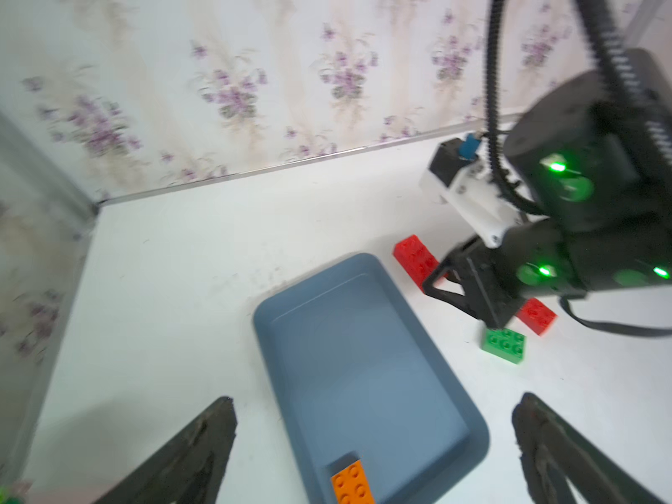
Is the gripper going to be short of the green brick at (x=504, y=342) even after moving 49 centimetres in the direction it points?
No.

Sideways distance, fingertips to the green brick at (x=504, y=342)?
Right: 16.2 centimetres.

If the hand keeps moving straight where it points, how far until the fingertips are level with the blue-grey tray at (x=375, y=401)?
16.4 centimetres.

